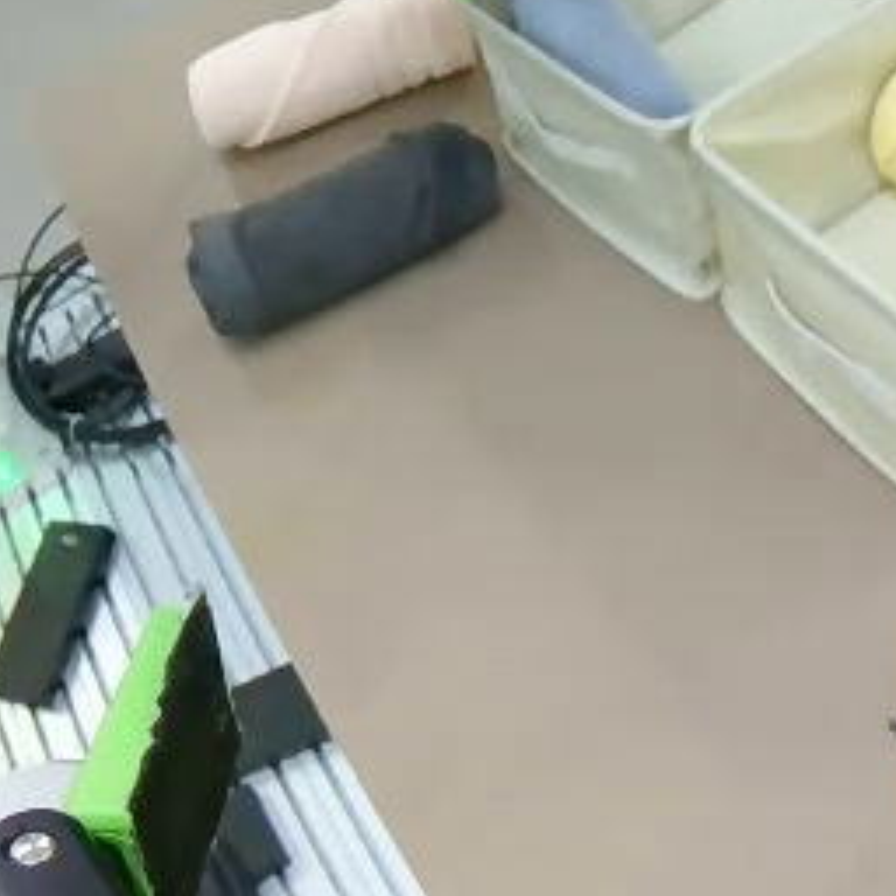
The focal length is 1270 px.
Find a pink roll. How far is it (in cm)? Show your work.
Pixel: (274, 82)
Endpoints: (310, 16), (348, 114)
Apparent span = √((348 - 310)² + (114 - 16)²) = 105 px
Real span ≈ 7.8 cm
Distance from the camera = focal length × real span / apparent span = 1270 × 7.8 / 105 = 94.3 cm
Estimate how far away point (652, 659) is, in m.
0.617
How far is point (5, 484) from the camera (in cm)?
98.2
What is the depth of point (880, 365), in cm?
58.3
